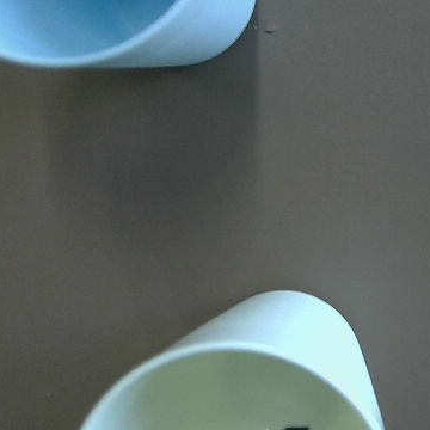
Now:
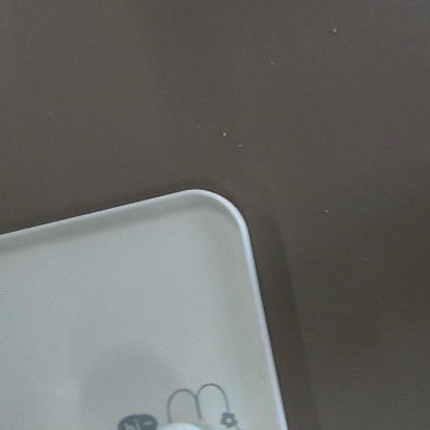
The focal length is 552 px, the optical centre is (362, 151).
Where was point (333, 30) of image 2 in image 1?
out of view
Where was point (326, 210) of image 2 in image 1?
out of view
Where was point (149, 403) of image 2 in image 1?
out of view
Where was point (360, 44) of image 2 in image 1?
out of view
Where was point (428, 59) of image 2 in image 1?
out of view
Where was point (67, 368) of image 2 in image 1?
out of view
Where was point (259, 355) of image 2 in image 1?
out of view
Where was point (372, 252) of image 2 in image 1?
out of view
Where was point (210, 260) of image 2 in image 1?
out of view
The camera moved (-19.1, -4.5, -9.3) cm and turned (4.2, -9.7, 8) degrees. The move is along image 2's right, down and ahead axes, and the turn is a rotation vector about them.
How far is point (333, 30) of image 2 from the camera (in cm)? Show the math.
Same point in image 1: out of view, so can't triangulate
Depth ≈ 34.4 cm
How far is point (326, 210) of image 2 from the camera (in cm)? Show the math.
Same point in image 1: out of view, so can't triangulate
Depth ≈ 34.0 cm
